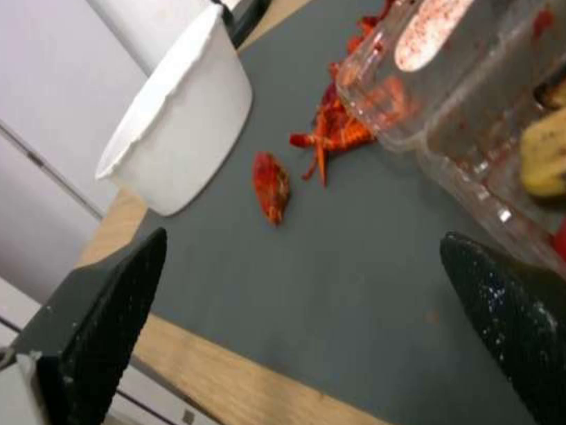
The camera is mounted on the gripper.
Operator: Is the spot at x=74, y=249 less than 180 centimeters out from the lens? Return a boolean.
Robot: true
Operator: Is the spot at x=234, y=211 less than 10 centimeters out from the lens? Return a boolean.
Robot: false
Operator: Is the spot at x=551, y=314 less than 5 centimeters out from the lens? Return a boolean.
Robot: false
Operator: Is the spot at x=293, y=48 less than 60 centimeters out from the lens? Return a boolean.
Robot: true
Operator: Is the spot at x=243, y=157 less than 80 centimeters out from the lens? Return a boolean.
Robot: true
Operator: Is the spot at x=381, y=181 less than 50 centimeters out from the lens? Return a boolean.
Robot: true
